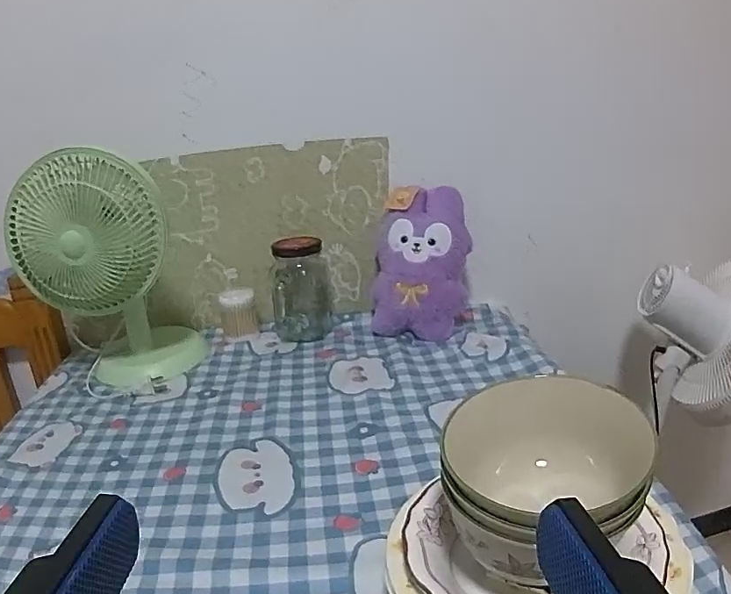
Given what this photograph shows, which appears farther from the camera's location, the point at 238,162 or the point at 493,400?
the point at 238,162

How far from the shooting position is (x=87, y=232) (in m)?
0.556

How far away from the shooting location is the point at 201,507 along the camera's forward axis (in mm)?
426

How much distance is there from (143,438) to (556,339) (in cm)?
69.6

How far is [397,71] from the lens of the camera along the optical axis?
757 millimetres

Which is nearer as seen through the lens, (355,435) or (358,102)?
(355,435)

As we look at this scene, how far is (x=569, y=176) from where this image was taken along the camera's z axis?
2.725 feet

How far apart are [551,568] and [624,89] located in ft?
2.954

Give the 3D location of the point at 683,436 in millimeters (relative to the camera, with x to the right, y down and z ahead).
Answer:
(723, 293, 1041)

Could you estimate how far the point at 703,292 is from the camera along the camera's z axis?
71.6 cm

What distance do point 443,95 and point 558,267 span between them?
1.118 ft

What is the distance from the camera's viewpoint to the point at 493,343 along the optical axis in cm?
71.3

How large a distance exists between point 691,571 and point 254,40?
0.801 m

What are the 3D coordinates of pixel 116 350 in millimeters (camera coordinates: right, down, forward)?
(-361, 72, 725)

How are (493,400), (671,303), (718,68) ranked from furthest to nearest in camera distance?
(718,68) → (671,303) → (493,400)

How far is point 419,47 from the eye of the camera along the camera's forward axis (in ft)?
2.456

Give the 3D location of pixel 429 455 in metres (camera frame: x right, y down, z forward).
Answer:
(0.061, 0.147, 0.488)

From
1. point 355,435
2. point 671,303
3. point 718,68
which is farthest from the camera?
point 718,68

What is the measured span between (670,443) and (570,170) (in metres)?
0.666

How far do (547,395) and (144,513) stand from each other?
13.57 inches

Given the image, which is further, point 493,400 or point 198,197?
point 198,197

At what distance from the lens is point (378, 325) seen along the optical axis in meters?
0.772

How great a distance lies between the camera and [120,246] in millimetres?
572
